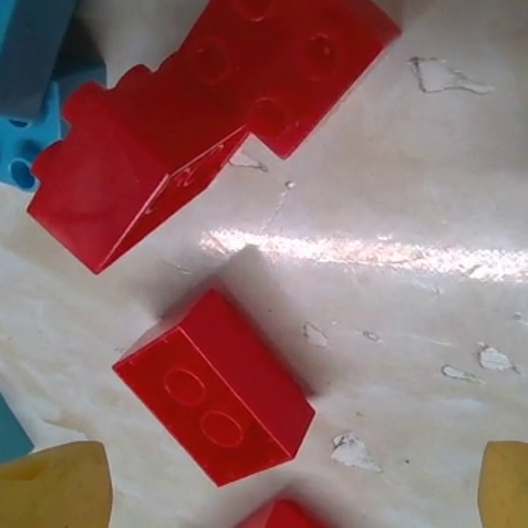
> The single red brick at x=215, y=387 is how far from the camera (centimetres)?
Roughly 16.0 cm from the viewpoint.
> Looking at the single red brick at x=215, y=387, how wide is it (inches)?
About 1.9 in.
